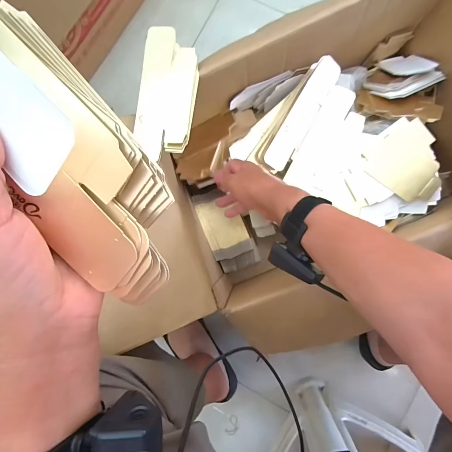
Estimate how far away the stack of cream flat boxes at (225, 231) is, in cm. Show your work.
Edges: (209, 191), (243, 268)
Real span: about 17.2 cm
Apparent span = sqrt((243 - 209)^2 + (268 - 191)^2) = 84 px
Focal length: about 310 px
Depth = focal length * real span / apparent span = 310 * 17.2 / 84 = 63.5 cm
